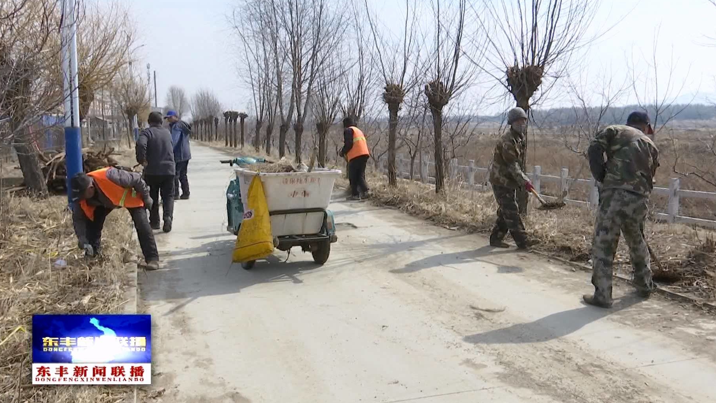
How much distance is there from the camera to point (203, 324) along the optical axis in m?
5.21

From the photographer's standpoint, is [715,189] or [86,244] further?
[715,189]

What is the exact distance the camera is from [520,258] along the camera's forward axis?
7.50 metres

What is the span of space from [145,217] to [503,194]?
442 centimetres

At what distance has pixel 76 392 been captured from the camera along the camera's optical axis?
3.51 metres

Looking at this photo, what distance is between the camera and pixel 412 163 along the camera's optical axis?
58.9 feet

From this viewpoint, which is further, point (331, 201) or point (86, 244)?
point (331, 201)

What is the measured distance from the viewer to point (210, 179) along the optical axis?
17290mm

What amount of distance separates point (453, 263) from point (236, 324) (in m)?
3.08

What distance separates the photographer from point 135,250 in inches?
303

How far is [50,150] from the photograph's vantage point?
47.8 ft

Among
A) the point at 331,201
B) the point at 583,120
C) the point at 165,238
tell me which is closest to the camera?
the point at 165,238

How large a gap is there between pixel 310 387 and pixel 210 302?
2.16m

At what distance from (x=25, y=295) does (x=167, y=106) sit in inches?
3010

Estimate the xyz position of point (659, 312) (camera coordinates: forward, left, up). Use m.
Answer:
(5.38, -2.74, -1.00)

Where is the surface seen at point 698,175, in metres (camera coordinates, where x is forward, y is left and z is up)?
(8.50, -4.88, 0.37)

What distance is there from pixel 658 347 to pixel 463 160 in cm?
2709

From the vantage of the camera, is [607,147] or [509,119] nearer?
[607,147]

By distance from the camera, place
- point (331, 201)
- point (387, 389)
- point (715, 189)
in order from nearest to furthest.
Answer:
point (387, 389), point (331, 201), point (715, 189)

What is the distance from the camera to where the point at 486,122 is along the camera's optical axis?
1681 centimetres

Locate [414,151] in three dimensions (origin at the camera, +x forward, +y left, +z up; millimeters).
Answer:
(18180, -1745, 1546)

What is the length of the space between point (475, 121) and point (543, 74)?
725 cm

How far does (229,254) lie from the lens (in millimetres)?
7829
